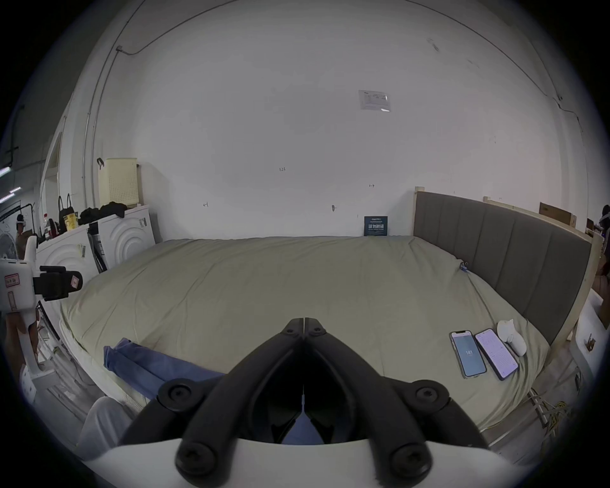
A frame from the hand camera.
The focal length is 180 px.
estimated depth of the spot at pixel (372,210) = 122.4 cm
real distance the spot at pixel (213,124) to the spot at pixel (372,210) = 139.6 cm
estimated depth of the spot at pixel (321,298) = 55.4 cm
